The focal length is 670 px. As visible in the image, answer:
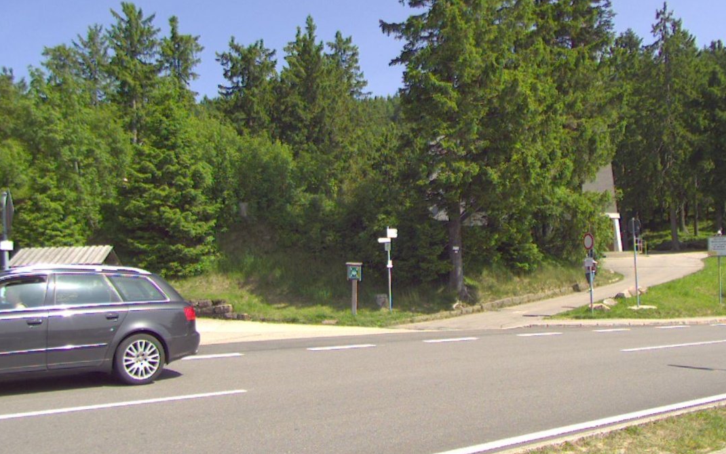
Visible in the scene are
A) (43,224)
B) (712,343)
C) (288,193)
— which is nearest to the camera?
(712,343)

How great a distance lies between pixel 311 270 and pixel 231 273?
3.46 m

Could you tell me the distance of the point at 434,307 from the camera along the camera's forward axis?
83.7ft

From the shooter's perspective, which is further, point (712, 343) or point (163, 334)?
point (712, 343)

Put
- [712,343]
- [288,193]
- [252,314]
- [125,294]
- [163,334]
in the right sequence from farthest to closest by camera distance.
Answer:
[288,193] → [252,314] → [712,343] → [125,294] → [163,334]

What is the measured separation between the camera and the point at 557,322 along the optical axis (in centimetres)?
1946

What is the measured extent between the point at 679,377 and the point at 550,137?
66.8 ft

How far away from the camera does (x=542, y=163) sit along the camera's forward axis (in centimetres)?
2508

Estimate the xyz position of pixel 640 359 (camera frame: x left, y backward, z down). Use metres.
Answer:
(-4.43, -10.73, 2.04)

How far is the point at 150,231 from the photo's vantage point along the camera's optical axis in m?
29.1

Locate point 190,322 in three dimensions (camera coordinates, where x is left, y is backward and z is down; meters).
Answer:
(2.29, -8.70, 1.21)

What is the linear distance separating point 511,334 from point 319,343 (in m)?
4.67

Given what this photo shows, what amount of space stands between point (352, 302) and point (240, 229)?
346 inches

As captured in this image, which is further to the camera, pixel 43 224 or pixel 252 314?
pixel 43 224

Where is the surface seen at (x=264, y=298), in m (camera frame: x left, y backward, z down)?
(4.05, -27.18, 2.81)

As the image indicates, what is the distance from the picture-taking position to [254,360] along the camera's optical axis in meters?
10.1

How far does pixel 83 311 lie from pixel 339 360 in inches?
161

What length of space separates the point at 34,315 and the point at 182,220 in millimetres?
21594

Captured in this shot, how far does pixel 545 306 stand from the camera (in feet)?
82.9

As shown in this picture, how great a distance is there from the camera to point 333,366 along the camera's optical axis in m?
9.50

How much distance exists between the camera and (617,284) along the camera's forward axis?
30.8 meters

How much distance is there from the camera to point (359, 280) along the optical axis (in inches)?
1114

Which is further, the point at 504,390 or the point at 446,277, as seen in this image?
the point at 446,277
